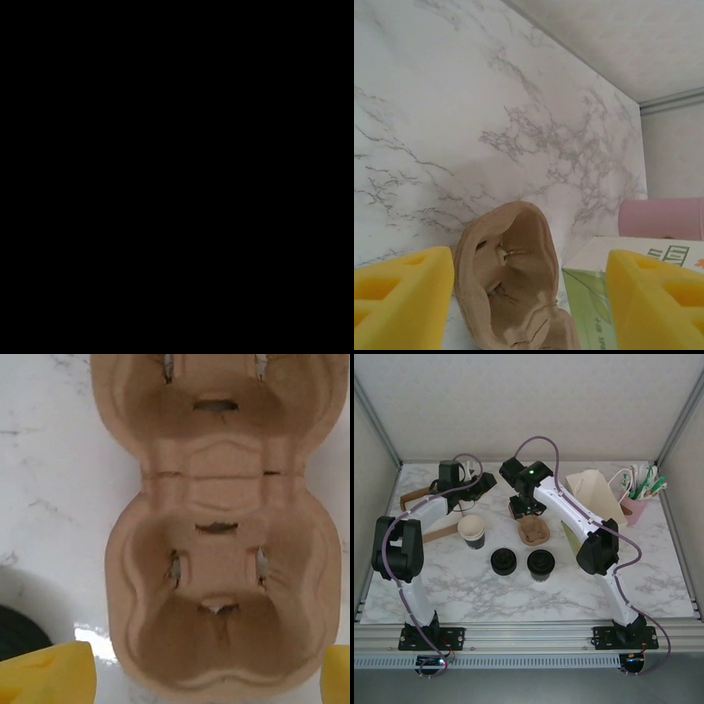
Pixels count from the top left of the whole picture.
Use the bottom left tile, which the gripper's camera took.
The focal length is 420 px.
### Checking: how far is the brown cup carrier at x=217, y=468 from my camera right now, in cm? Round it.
17 centimetres.

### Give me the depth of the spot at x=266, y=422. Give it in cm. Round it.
19 centimetres.

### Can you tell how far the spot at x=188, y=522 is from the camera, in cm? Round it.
22 centimetres.

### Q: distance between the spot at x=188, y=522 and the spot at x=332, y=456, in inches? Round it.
3 inches.

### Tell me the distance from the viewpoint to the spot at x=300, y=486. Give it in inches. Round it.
7 inches.

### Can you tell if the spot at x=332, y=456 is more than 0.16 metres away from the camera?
Yes.

